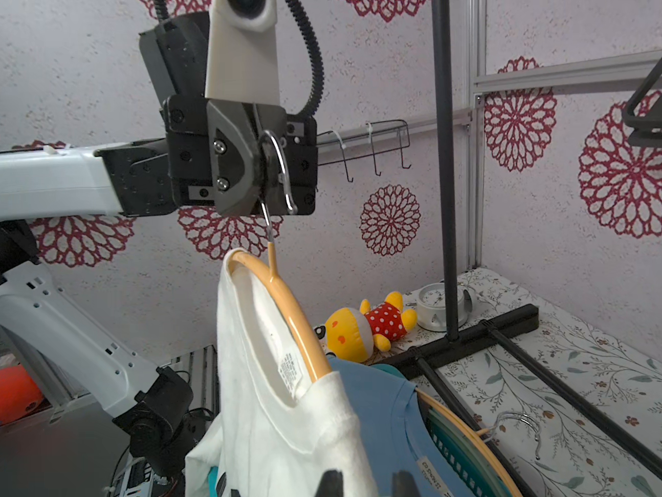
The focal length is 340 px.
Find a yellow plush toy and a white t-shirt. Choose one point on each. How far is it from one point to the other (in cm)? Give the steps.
Yellow plush toy: pixel (357, 330), depth ≈ 65.2 cm
White t-shirt: pixel (282, 433), depth ≈ 17.6 cm
Difference in the image plane ≈ 2.4 cm
Depth difference = 65.2 - 17.6 = 47.6 cm
Straight-line distance = sqrt(difference in the image plane^2 + depth difference^2) = sqrt(2.4^2 + 47.6^2) = 47.7 cm
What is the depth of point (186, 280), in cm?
74.1
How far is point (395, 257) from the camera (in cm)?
91.7
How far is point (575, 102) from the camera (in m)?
0.615
